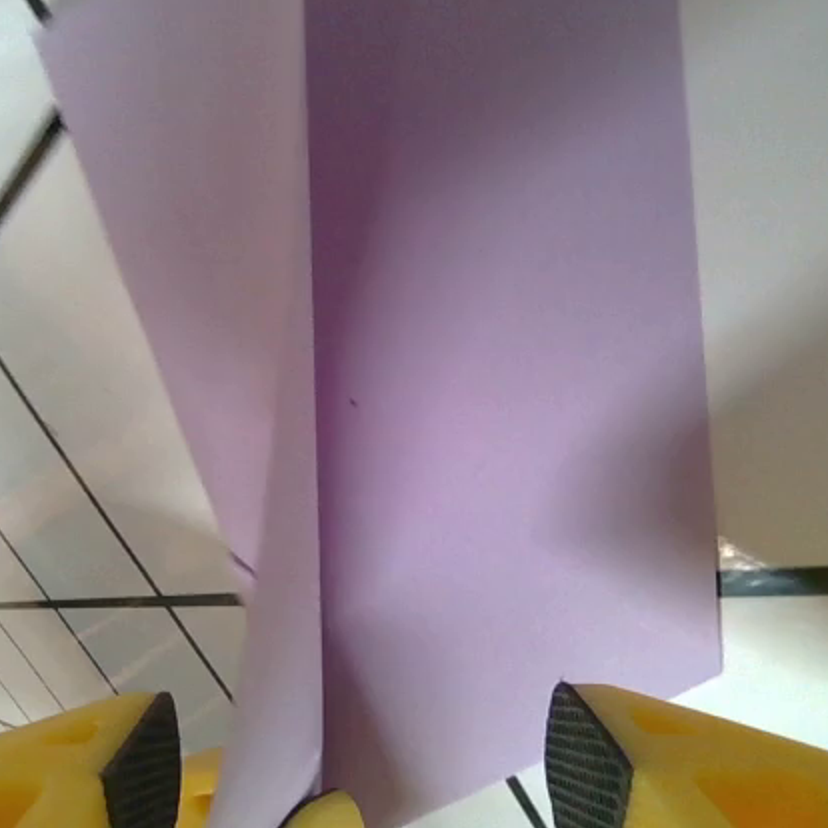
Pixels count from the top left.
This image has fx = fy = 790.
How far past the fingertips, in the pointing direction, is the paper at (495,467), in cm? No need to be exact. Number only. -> 3
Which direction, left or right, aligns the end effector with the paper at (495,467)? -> right
